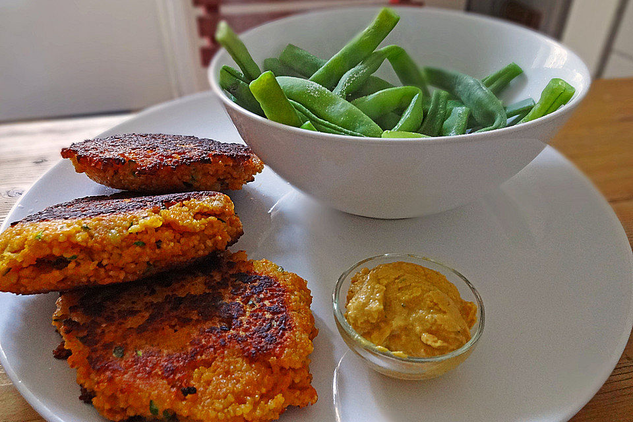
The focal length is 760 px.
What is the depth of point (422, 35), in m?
0.367
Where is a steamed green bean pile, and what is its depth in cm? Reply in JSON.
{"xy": [371, 94], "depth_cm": 32.1}
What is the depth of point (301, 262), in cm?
30.7
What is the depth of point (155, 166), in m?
0.304
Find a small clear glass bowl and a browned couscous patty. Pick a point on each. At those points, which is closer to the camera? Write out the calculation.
Small clear glass bowl: at (385, 355), depth ≈ 24.8 cm
Browned couscous patty: at (164, 163), depth ≈ 30.6 cm
Compare the depths: 24.8 < 30.6
Answer: small clear glass bowl
